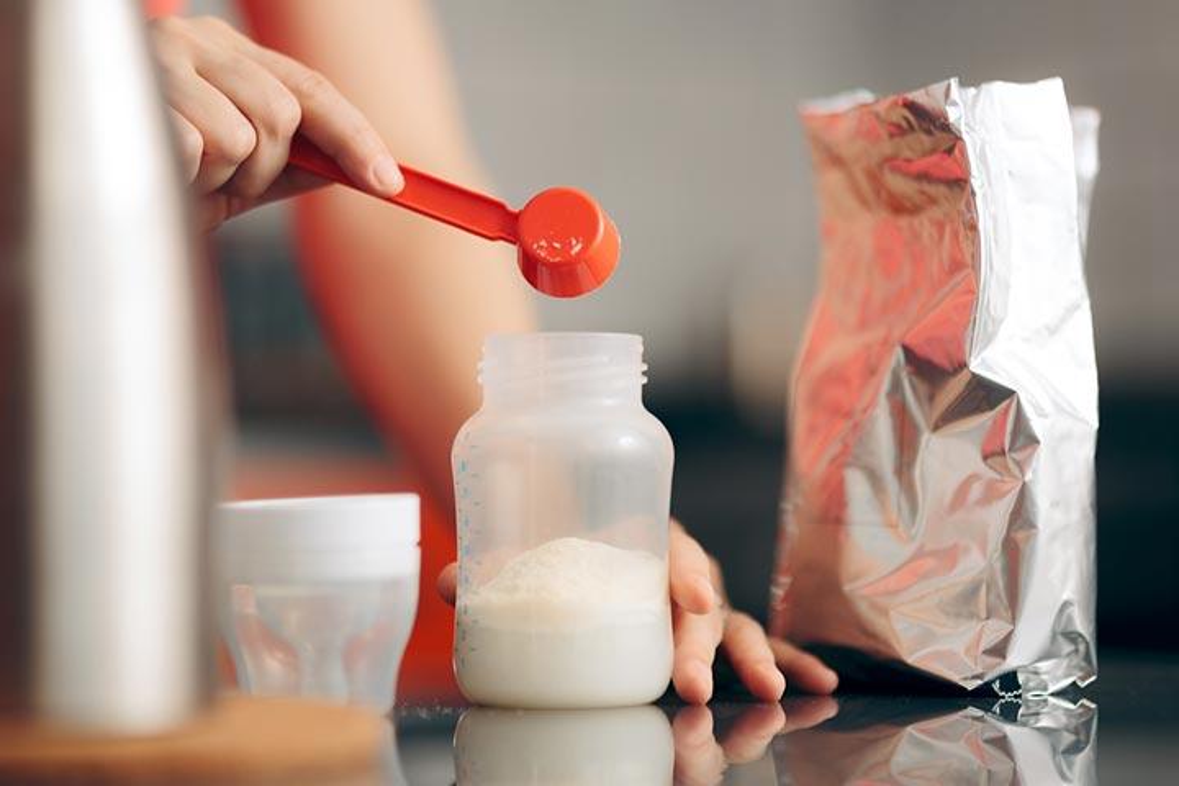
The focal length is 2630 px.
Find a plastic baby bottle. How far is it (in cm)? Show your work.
Location: (562, 526)
Opposite edges: (562, 333), (562, 706)
Apparent size = 706 − 333 = 373 px
Actual size ≈ 11.9 cm
Depth = focal length × actual size / apparent size = 2630 × 11.9 / 373 = 83.9 cm
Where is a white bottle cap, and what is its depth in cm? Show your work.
Location: (318, 537)
Opposite edges: (215, 542), (418, 534)
Apparent size = √((418 − 215)² + (542 − 534)²) = 203 px
Actual size ≈ 6.2 cm
Depth = focal length × actual size / apparent size = 2630 × 6.2 / 203 = 80.3 cm
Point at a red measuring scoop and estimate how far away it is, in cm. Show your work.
Location: (539, 228)
Opposite edges: (290, 149), (614, 261)
Apparent size = √((614 − 290)² + (261 − 149)²) = 343 px
Actual size ≈ 10.8 cm
Depth = focal length × actual size / apparent size = 2630 × 10.8 / 343 = 82.8 cm
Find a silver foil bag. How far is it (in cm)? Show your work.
Location: (947, 393)
Opposite edges: (937, 683), (957, 84)
Apparent size = √((957 − 937)² + (683 − 84)²) = 599 px
Actual size ≈ 20.1 cm
Depth = focal length × actual size / apparent size = 2630 × 20.1 / 599 = 88.3 cm
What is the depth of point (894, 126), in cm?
88.5
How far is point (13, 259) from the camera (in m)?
0.57
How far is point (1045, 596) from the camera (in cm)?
87.2
